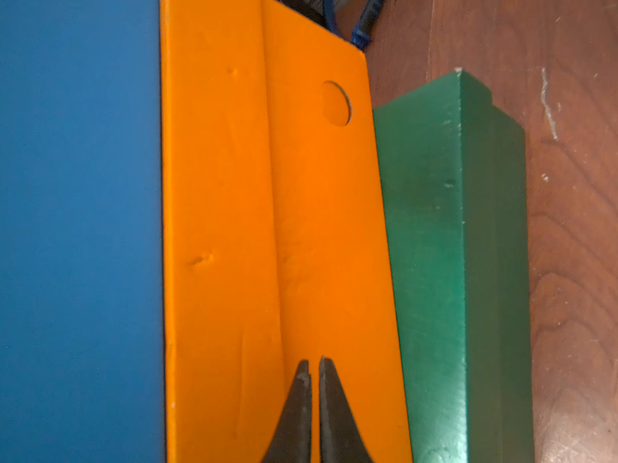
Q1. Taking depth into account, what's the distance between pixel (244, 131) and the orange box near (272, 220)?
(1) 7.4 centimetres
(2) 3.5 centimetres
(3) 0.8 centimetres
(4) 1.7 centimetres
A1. 2

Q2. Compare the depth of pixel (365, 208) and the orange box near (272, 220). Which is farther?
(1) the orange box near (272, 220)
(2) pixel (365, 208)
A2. 2

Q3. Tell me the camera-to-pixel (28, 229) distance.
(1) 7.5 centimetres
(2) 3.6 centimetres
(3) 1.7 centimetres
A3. 1

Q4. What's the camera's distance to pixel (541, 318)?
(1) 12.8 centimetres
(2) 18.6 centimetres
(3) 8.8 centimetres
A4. 2

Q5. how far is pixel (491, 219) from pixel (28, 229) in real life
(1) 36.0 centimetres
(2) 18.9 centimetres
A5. 2

